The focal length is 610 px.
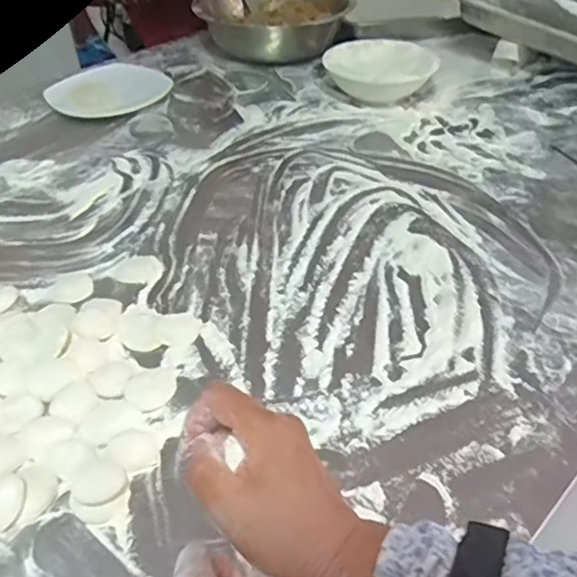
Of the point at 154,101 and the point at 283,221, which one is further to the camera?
the point at 154,101

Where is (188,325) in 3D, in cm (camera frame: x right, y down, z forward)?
(-9.5, 3.5, 57.7)

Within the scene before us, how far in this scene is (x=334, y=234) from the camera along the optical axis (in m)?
0.685

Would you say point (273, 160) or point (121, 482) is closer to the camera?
point (121, 482)

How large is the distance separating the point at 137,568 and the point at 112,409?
136 mm

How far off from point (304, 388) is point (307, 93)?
24.70 inches

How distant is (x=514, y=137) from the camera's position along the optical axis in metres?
0.865

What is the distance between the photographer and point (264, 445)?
0.312 metres

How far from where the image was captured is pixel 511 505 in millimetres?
430

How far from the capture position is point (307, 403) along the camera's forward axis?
503 mm

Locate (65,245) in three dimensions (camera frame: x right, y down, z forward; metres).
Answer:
(-0.251, -0.049, 0.682)

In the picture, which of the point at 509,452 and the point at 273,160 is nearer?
the point at 509,452

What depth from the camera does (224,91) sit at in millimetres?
1002

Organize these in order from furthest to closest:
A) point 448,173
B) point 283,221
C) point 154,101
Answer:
point 154,101
point 448,173
point 283,221

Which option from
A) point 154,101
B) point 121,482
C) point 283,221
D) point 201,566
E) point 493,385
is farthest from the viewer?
point 154,101

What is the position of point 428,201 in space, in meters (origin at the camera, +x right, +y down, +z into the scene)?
(0.170, -0.105, 0.734)

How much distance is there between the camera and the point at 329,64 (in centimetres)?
93.5

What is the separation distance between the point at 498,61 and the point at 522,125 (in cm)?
21.8

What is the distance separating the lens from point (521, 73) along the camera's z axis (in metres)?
1.054

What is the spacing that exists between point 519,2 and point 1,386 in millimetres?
1148

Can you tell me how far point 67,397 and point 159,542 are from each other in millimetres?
155

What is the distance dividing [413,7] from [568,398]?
3.917 feet

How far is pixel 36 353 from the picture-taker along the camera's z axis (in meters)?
0.536
